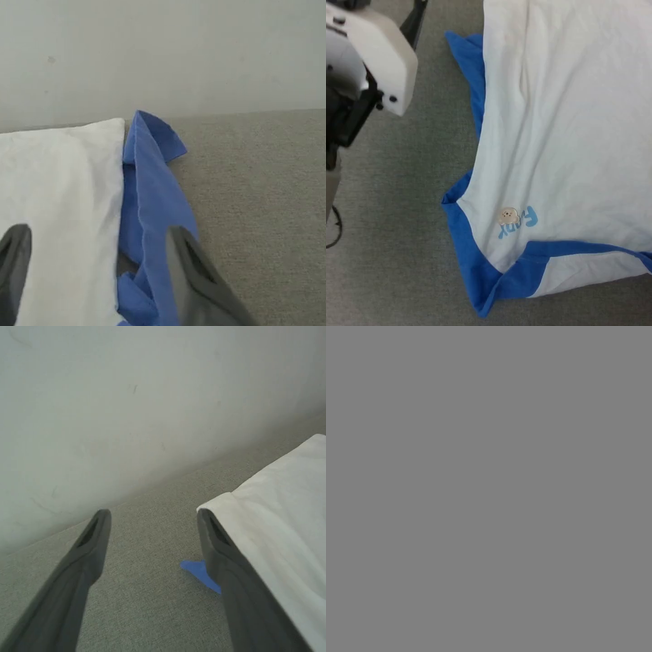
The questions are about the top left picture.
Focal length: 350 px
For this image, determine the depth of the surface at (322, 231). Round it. 26 centimeters.
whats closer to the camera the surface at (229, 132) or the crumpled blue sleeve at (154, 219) The crumpled blue sleeve at (154, 219).
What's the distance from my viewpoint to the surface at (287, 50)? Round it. 53 centimeters.
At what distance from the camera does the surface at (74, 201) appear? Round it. 26 centimeters.
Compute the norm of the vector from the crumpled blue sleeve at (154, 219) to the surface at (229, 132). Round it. 21 centimeters.
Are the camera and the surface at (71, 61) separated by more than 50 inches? No.
